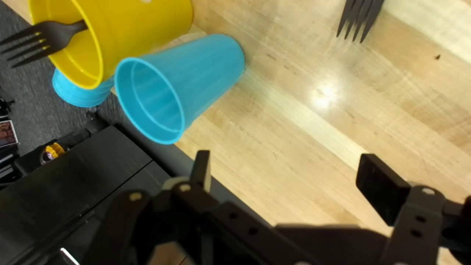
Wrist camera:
Looking at the upright blue cup at (202, 73), how wide is it?
=> Something like 6.4 centimeters.
So how long's the upright blue cup at (202, 73)?
=> around 11.9 centimeters
Checking: how far is the fork at (55, 35) from the upright blue cup at (202, 73)?
=> It comes to 13.8 centimeters.
